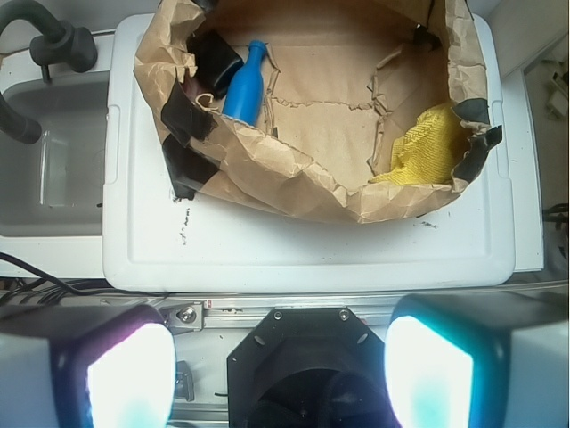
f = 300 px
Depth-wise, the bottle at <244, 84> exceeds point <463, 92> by 8 cm.
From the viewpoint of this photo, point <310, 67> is 30 cm away.
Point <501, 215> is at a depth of 28 cm.
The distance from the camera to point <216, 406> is 28 cm.
